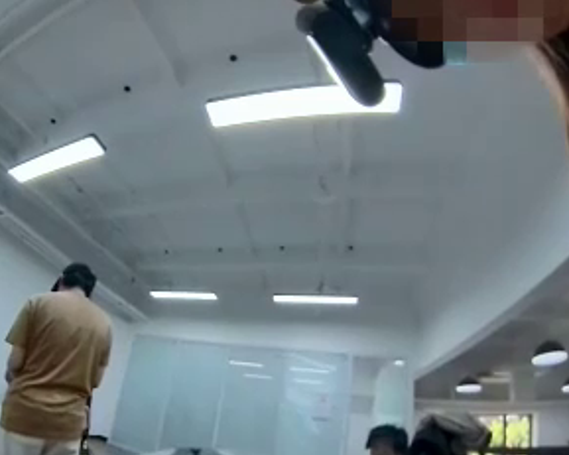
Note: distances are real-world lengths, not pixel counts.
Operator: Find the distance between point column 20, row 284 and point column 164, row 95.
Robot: about 2.86 meters
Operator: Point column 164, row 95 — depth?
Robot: about 2.46 meters
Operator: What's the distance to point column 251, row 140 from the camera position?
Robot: about 3.02 meters
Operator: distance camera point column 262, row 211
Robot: about 3.86 meters
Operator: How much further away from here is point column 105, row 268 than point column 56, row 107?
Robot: about 1.59 meters
